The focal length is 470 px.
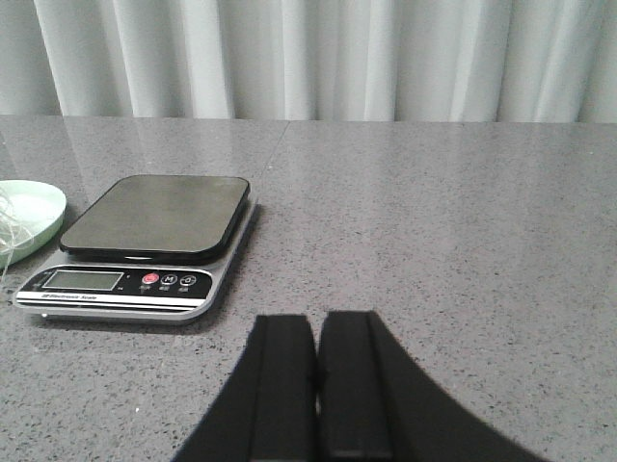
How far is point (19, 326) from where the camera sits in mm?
350

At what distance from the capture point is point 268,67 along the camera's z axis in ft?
2.499

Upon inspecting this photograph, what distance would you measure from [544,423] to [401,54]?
59.2cm

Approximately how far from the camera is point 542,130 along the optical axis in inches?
27.27

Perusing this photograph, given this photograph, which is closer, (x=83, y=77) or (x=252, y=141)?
(x=252, y=141)

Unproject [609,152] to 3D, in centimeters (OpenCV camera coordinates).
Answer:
(38.9, -8.6, 61.2)

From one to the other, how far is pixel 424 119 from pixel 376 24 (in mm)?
171

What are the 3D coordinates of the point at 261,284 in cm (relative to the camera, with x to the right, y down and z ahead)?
(-3.6, 5.3, 38.7)

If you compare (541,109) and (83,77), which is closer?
(541,109)

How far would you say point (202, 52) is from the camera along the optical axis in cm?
74.6

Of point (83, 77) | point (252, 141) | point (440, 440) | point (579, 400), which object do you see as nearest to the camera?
point (440, 440)

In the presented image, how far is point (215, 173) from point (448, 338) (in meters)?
0.359

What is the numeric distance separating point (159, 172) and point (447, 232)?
0.352m

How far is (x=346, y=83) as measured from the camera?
0.758 meters

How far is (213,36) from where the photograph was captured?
725 millimetres

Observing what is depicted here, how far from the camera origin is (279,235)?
1.487ft

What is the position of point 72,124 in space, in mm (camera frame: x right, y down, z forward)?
(-367, -151, 756)

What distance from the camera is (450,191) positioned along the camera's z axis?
529 mm

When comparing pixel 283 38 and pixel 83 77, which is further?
pixel 83 77

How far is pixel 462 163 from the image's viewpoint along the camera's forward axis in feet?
1.960

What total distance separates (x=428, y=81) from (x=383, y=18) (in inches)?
4.74

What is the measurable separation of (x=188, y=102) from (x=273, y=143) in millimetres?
222

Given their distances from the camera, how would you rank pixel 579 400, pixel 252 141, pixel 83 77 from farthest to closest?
pixel 83 77 > pixel 252 141 > pixel 579 400
